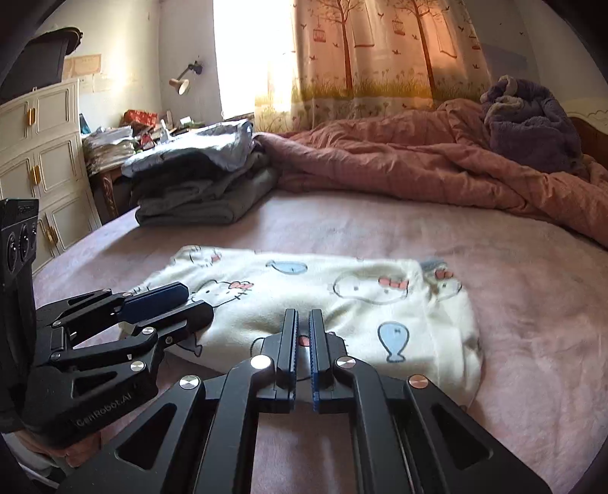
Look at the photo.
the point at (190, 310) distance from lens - 0.129 meters
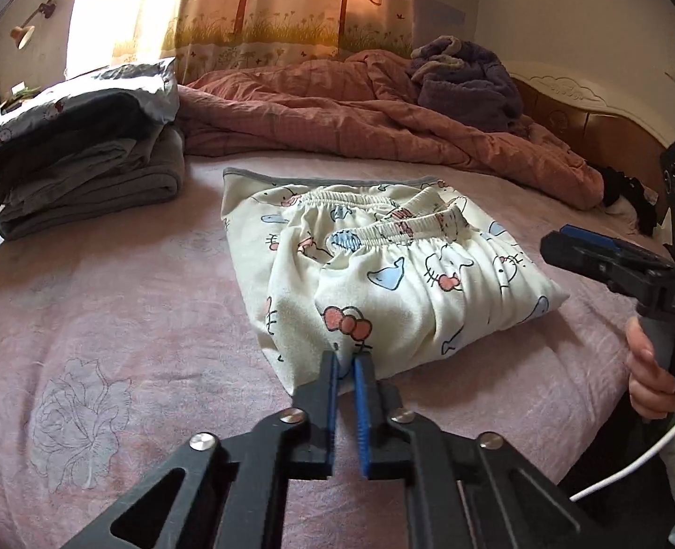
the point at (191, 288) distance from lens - 0.169 meters
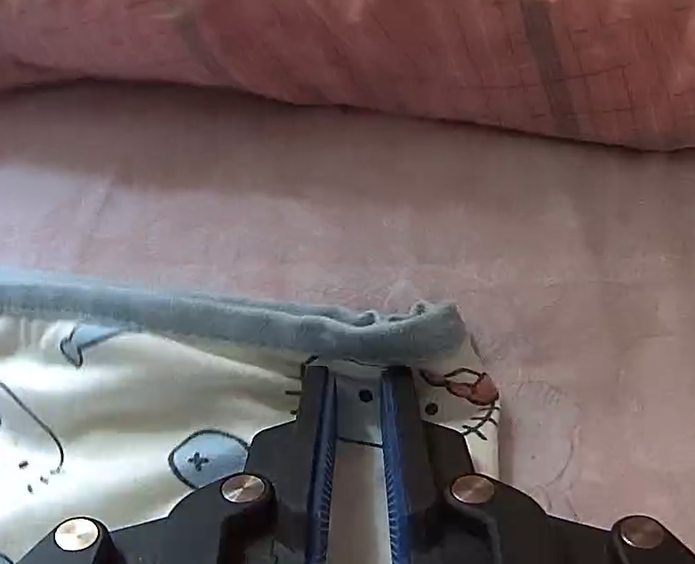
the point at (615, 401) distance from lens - 0.111 meters
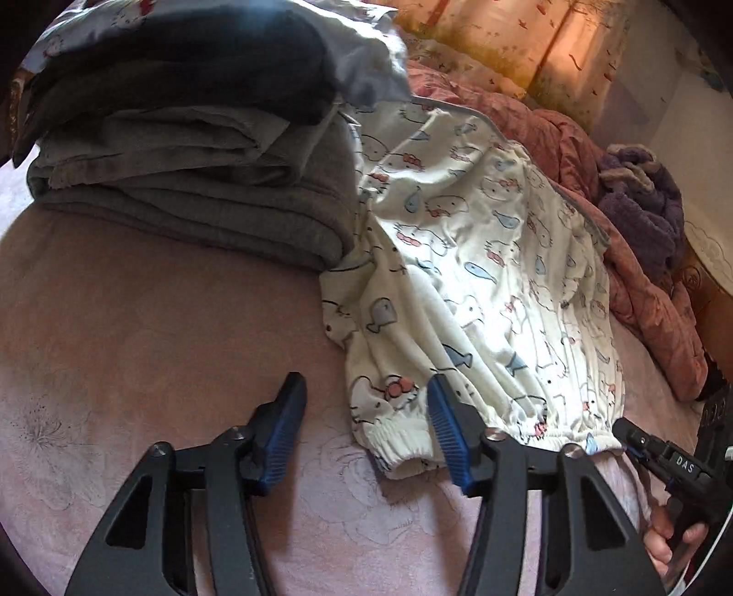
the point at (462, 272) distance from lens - 0.225 meters
